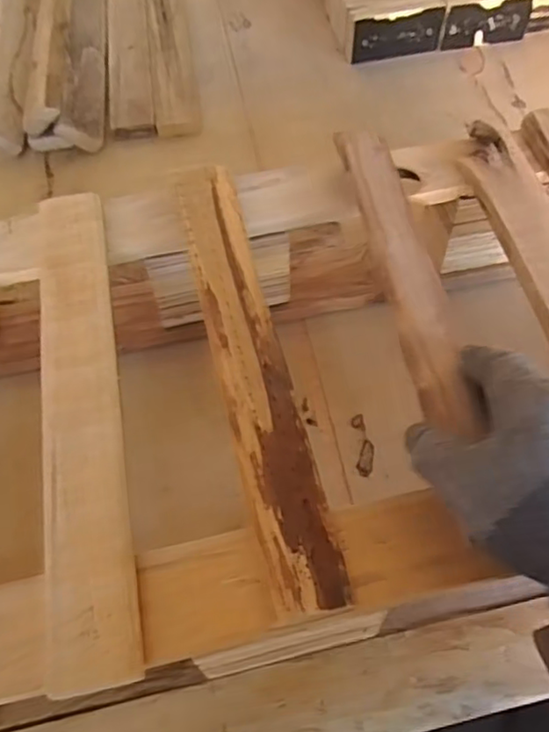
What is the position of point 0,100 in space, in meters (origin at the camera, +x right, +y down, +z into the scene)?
(-0.316, -0.306, 0.729)

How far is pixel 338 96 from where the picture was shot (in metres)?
0.765

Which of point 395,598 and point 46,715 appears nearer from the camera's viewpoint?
point 395,598

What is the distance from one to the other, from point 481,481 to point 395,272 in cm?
18.1

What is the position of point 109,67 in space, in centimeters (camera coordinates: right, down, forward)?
(-20.3, -36.8, 77.6)

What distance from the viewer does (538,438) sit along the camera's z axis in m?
0.293

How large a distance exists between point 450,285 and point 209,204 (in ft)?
0.860

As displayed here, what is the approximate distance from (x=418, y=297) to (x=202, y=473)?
22.8 centimetres

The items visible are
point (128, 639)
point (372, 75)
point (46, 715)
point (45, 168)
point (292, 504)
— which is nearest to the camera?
point (128, 639)

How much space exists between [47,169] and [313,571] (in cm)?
57.3

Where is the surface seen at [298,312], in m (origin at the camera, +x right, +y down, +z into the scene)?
(0.022, -0.051, 0.586)

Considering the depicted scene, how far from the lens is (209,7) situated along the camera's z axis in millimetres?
860

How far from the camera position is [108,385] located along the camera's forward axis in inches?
15.91

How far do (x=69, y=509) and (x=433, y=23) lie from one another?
28.76 inches

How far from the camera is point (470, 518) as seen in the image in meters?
0.301

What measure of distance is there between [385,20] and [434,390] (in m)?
0.581

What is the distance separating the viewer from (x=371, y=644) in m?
0.426

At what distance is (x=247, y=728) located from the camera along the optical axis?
0.401 metres

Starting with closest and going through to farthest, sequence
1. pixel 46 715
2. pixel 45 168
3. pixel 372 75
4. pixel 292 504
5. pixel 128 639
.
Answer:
pixel 128 639, pixel 292 504, pixel 46 715, pixel 45 168, pixel 372 75

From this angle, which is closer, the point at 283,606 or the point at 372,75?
the point at 283,606

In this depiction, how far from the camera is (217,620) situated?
1.129 feet

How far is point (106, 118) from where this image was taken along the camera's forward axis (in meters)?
0.727
